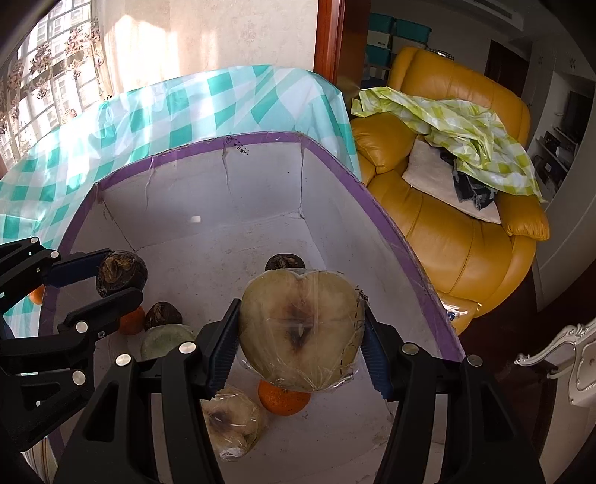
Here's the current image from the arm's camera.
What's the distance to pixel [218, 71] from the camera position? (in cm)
40.5 cm
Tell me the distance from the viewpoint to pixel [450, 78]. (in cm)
69.1 cm
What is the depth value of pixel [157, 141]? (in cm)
41.2 cm
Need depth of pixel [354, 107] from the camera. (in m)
0.733 m
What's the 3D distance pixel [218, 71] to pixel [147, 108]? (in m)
0.198 m
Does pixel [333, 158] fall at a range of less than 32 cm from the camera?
Yes
